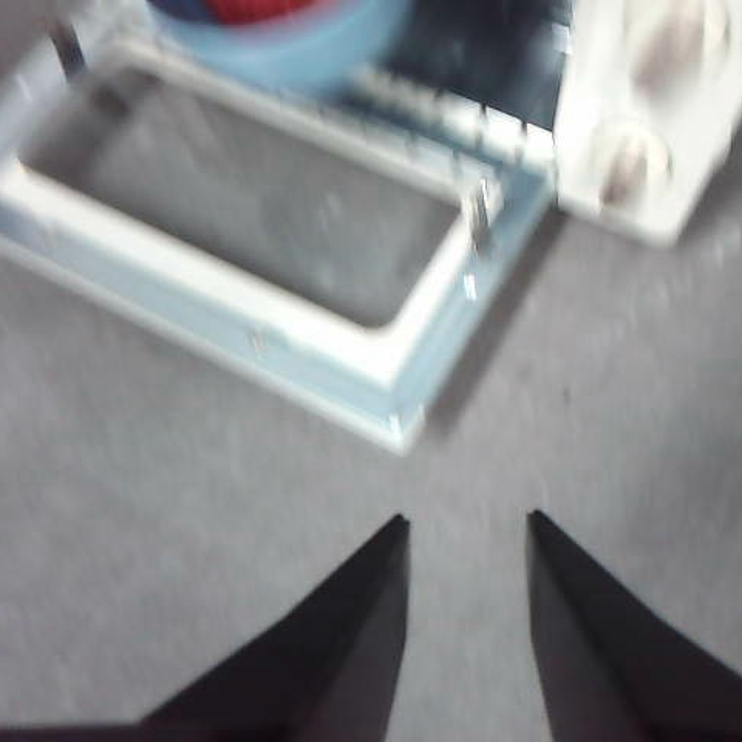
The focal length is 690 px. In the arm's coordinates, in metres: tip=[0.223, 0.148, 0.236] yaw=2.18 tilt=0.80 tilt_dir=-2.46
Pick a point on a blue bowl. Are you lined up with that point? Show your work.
Blue bowl: at (306, 53)
Spot straight below the gripper: (495, 626)
Gap right in the picture ≈ -0.069 m
Gap up in the picture ≈ 0.205 m
Picture right, in the arm's axes = (cos(yaw), sin(yaw)) = (cos(2.18), sin(2.18)) = (-0.572, 0.820)
Picture up, in the arm's axes = (-sin(yaw), cos(yaw)) = (-0.820, -0.572)
Move = gap right × picture right + gap up × picture up = -0.069 × (-0.572, 0.820) + 0.205 × (-0.820, -0.572) = (-0.129, -0.174) m
Target = tip + move = (0.223, 0.148) + (-0.129, -0.174) = (0.094, -0.026) m
Length of the move = √((-0.129)² + (-0.174)²) = 0.217 m
Lined up (within 0.02 m)? 0.217 ≥ 0.02, so no
